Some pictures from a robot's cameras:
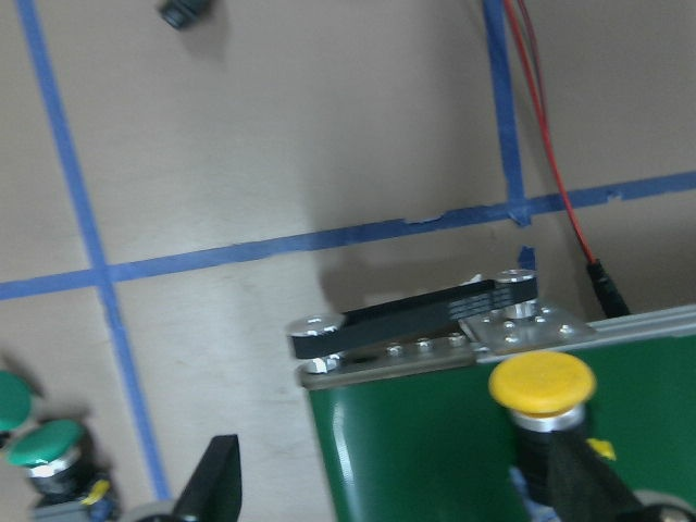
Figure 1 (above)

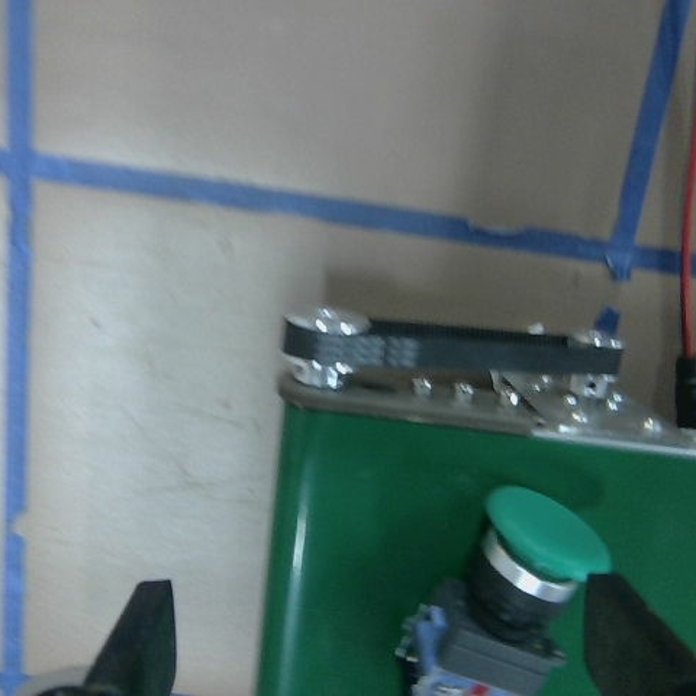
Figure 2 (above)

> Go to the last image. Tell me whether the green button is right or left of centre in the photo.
Right.
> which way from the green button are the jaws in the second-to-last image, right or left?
Right.
